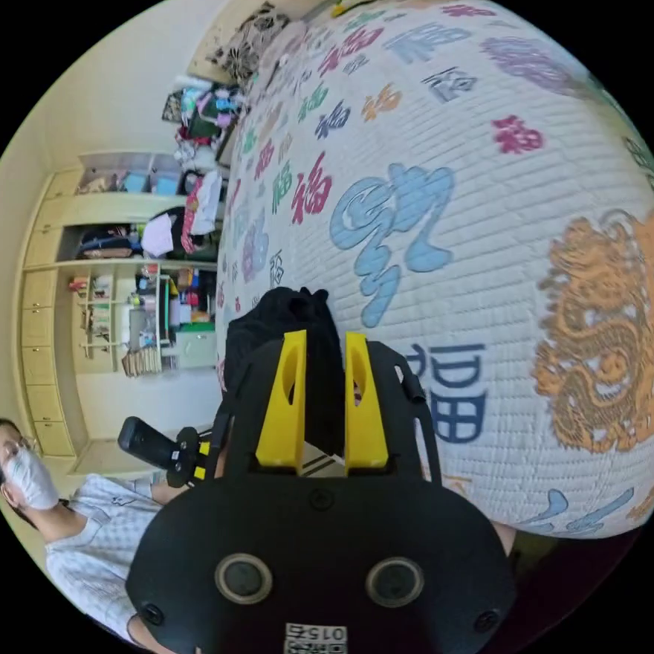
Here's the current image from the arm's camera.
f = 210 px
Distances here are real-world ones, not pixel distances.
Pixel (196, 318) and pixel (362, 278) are 3.01 metres apart.
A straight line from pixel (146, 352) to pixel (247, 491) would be 2.90 metres long.
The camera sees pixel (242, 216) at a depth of 0.66 metres.
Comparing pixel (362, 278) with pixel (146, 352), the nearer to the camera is pixel (362, 278).
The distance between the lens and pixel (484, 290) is 0.15 metres.
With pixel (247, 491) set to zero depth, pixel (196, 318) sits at 2.56 metres.
